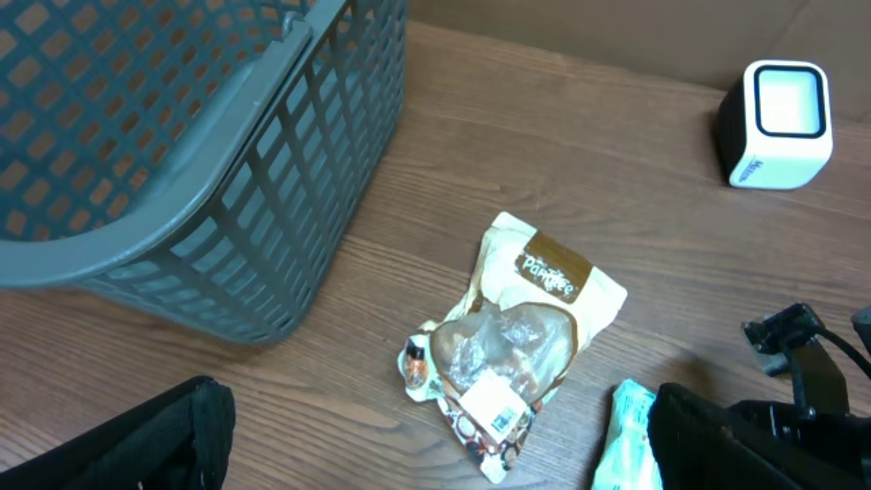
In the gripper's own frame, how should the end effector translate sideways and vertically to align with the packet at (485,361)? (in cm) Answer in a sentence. Go 4.2 centimeters to the right and 18.8 centimeters down.
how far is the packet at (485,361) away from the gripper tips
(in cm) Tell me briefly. Close to 30.2 centimeters.
